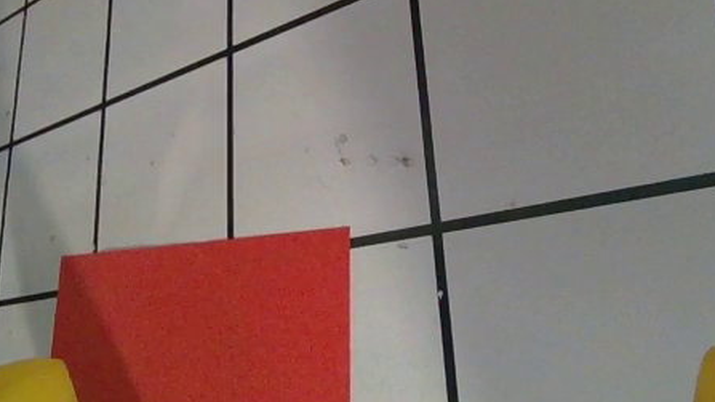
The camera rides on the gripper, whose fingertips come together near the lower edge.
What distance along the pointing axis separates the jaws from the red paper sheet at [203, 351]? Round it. about 0.13 m
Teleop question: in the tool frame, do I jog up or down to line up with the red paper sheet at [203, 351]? down
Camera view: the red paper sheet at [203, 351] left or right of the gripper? left
